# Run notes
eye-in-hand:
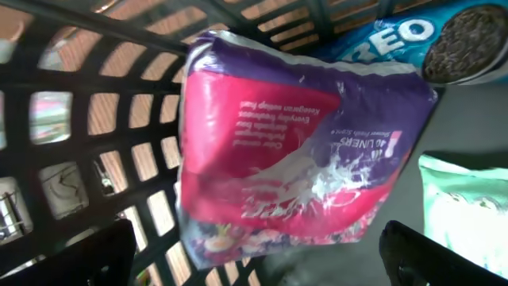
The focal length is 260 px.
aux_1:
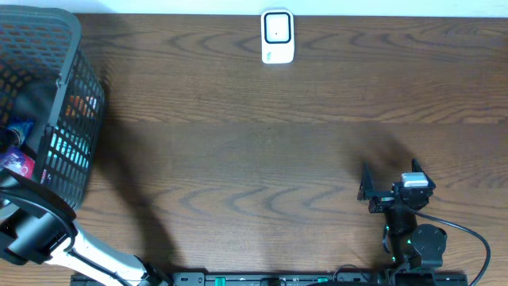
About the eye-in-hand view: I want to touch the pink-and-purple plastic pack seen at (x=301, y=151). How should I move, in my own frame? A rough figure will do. Right by 1 in, up by 0 in, forward by 2 in.
